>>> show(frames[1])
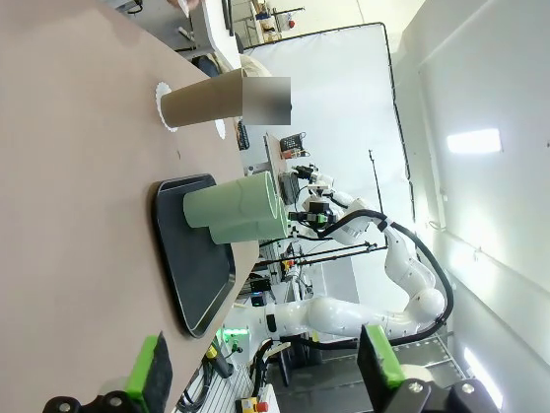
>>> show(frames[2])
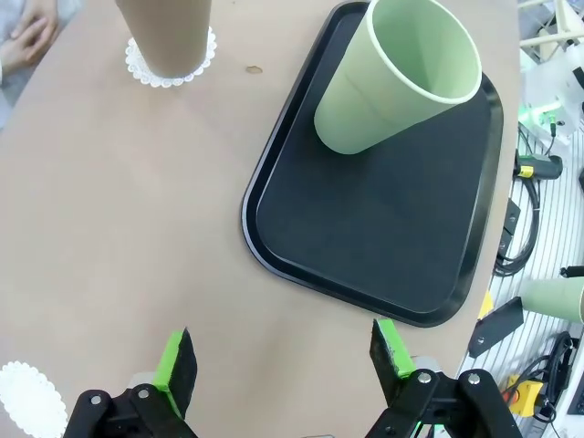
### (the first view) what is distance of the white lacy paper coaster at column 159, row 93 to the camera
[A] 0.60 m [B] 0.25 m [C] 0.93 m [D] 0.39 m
A

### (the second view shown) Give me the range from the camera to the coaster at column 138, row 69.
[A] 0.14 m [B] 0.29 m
B

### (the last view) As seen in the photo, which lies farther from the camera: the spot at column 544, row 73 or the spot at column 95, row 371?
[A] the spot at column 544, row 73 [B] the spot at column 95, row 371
A

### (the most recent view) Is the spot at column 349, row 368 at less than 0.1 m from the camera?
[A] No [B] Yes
A

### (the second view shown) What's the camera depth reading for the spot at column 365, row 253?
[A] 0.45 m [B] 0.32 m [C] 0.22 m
B

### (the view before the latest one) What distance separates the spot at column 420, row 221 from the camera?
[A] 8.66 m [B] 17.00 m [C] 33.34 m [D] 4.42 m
D

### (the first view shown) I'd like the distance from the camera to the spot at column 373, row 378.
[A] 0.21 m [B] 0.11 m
B

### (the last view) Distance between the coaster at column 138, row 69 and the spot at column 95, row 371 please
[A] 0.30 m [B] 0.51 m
A

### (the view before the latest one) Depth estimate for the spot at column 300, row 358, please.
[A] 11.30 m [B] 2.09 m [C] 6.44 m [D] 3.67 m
D

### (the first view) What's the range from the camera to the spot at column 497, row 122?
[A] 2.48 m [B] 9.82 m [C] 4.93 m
A

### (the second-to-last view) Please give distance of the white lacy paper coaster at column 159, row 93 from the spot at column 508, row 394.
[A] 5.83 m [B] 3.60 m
B

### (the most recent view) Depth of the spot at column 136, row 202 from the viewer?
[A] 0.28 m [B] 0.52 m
A

